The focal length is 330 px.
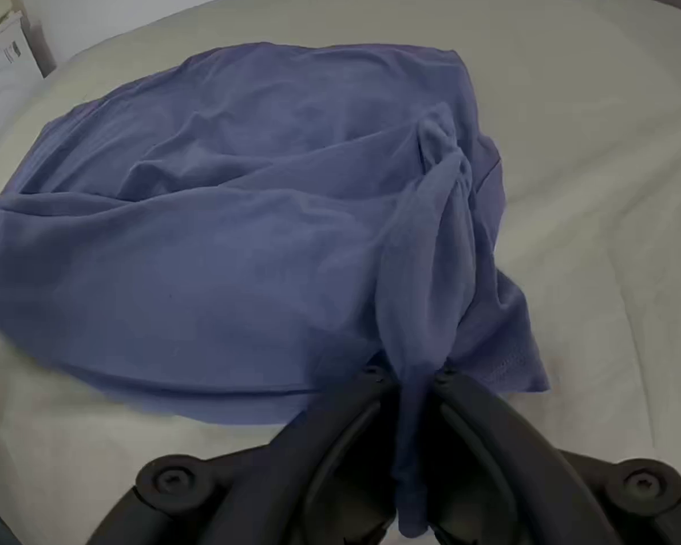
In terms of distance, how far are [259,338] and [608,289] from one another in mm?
166

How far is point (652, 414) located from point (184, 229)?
0.833 ft

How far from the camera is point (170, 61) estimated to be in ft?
1.261

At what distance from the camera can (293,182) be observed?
0.562ft

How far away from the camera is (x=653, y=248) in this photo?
119mm

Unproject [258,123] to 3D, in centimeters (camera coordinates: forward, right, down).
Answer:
(21.5, -6.3, -10.2)

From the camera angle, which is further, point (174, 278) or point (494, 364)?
point (174, 278)

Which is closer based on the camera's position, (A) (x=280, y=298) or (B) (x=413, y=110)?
(A) (x=280, y=298)

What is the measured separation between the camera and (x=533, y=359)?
11.2 centimetres

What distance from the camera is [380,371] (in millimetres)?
99

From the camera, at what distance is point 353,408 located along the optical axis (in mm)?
82

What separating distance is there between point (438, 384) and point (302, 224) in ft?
0.341

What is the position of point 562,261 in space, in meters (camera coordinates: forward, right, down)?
(0.132, 0.106, -0.002)

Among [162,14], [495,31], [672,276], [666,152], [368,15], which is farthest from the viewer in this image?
[162,14]

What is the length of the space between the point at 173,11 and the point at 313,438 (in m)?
1.246

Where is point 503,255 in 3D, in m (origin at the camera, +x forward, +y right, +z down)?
(0.142, 0.077, -0.007)

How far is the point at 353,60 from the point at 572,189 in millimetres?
193

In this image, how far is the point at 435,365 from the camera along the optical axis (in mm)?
104

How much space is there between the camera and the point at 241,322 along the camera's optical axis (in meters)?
0.151

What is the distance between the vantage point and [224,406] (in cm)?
14.4

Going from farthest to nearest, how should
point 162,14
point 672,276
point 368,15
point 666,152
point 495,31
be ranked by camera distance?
point 162,14 → point 368,15 → point 495,31 → point 666,152 → point 672,276

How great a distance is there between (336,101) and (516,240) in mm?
152

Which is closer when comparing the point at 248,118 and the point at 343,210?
the point at 343,210
